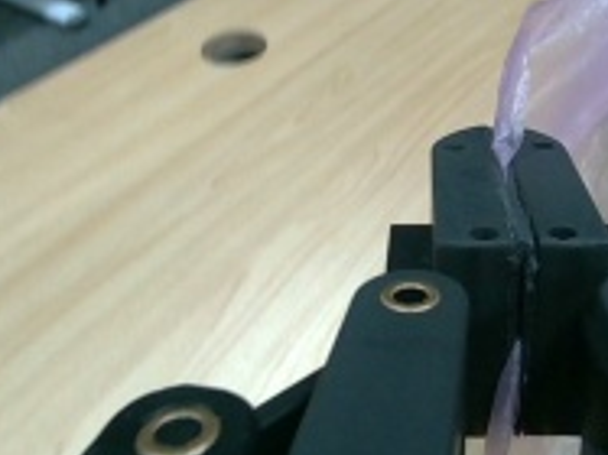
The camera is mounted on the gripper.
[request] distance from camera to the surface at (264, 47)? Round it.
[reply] Roughly 54 cm from the viewpoint.
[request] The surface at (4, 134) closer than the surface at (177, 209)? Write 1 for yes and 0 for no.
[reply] 0
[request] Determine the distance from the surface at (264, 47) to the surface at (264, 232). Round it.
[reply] It's about 20 cm.
